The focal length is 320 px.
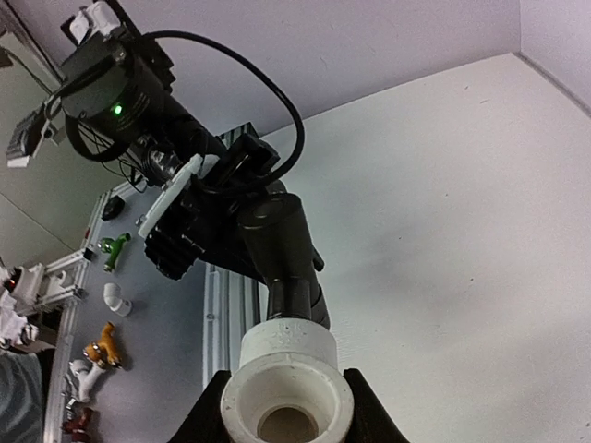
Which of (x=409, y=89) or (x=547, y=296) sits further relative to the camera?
(x=409, y=89)

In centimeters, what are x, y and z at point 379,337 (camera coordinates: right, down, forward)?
(11.7, 14.8, 38.1)

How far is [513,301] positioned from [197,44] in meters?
0.718

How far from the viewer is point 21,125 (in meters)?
0.664

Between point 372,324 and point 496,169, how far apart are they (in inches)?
12.73

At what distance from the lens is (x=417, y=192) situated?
48.3 centimetres

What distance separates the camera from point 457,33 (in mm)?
585

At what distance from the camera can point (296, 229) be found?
135 millimetres

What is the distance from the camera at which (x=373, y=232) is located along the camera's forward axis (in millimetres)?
477

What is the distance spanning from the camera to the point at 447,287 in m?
0.379

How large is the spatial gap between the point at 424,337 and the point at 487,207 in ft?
0.716

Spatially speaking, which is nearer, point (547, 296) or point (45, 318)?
point (547, 296)

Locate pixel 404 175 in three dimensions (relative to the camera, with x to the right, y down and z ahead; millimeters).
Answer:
(196, -79, 514)

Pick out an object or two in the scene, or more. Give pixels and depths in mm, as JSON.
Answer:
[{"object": "white fitting", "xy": [287, 369], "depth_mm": 77}, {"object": "black pipe", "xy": [282, 248], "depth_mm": 134}]

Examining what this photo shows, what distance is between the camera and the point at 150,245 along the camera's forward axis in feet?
0.440

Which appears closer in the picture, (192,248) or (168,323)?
(192,248)

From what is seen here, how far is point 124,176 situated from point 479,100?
0.973 metres

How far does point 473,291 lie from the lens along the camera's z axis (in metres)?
0.360
